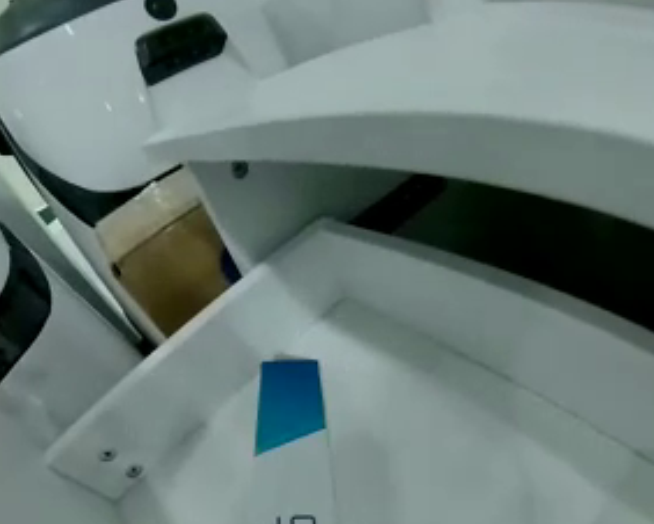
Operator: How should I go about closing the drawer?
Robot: Push its front gently and evenly, keeping fingers clear of the gap under the tabletop.
Operator: Give me the range from the camera to the spot at pixel <177, 277>. No need to be exact. Reply in plain English.
Robot: The depth of the spot at pixel <177, 277> is 364 mm.
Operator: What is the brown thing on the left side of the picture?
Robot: A cardboard box
Operator: Taking the drawer at pixel <555, 478> as the reference, how far behind it is the spot at pixel <117, 198> in depth? No need to be exact. Reply in plain English.
Robot: Subtracting the depth of the drawer at pixel <555, 478> from that of the spot at pixel <117, 198> gives 378 mm.
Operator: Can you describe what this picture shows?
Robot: A white drawer stands open beneath a curved white tabletop, with a flat blue-and-white item inside it and a brown cardboard box off to the left.
